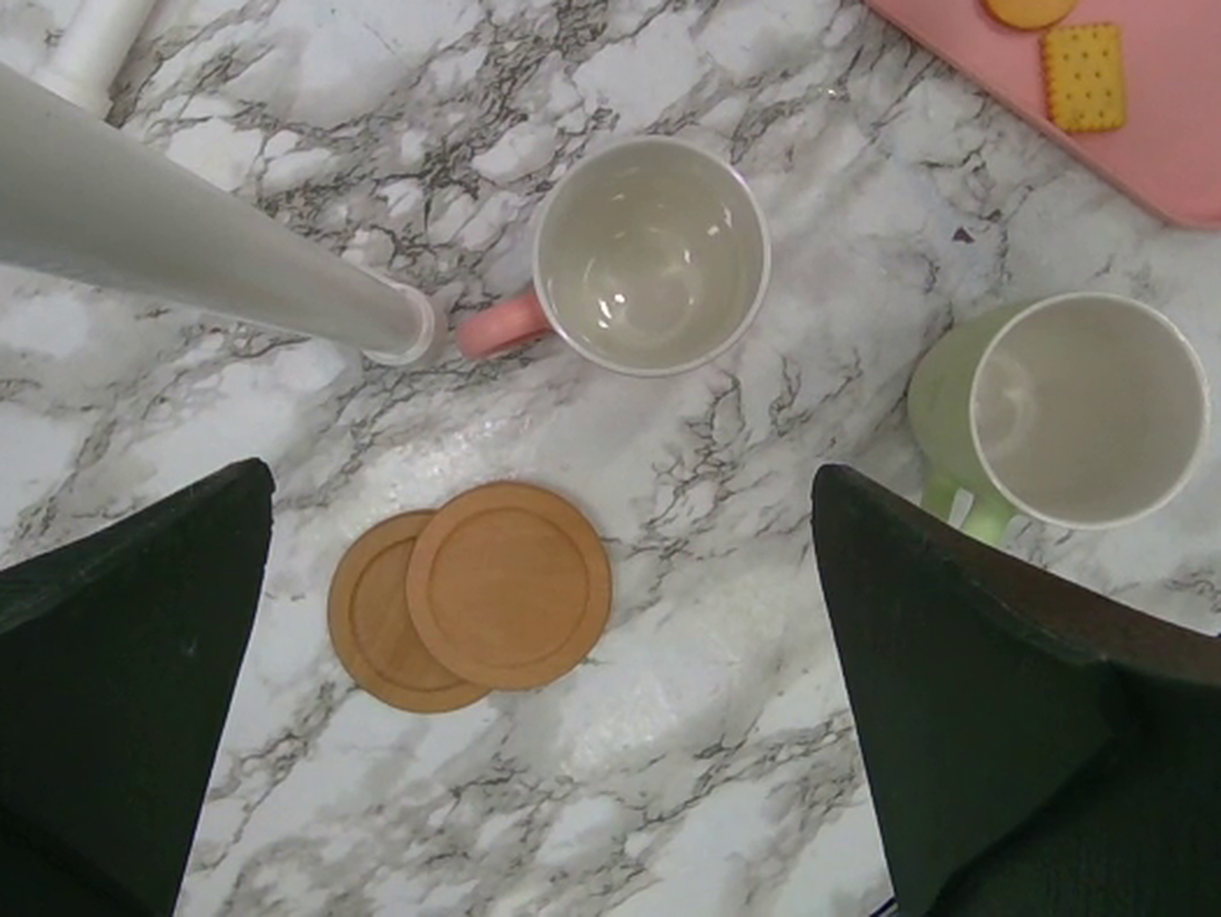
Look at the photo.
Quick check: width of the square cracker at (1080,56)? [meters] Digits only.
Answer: 0.033
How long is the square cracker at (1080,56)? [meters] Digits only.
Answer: 0.047
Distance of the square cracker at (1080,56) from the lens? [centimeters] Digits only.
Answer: 39.8
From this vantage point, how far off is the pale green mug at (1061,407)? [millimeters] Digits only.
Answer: 379
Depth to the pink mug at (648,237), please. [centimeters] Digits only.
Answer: 39.6
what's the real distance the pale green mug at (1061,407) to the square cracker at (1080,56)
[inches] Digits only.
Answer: 6.2
